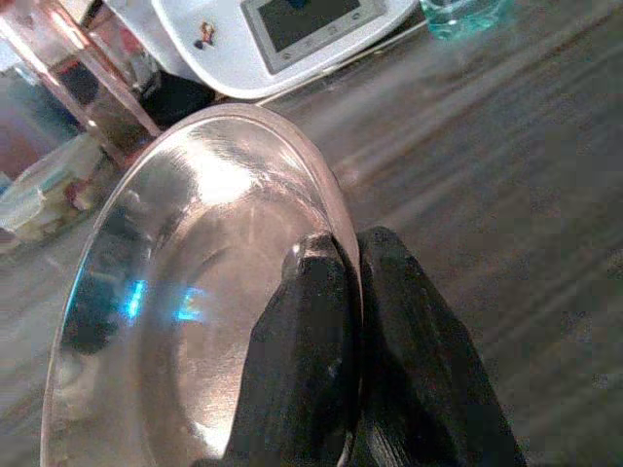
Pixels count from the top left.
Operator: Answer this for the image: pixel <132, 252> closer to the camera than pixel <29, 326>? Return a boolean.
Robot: true
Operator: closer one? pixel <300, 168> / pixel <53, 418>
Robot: pixel <300, 168>
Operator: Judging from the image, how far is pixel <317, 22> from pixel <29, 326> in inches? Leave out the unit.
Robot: 13.4
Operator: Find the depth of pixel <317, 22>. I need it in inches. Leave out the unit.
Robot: 14.2
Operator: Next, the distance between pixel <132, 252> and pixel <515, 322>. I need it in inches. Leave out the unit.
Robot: 6.2
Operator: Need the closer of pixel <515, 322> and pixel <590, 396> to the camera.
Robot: pixel <590, 396>
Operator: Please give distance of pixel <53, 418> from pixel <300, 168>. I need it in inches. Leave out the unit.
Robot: 5.6
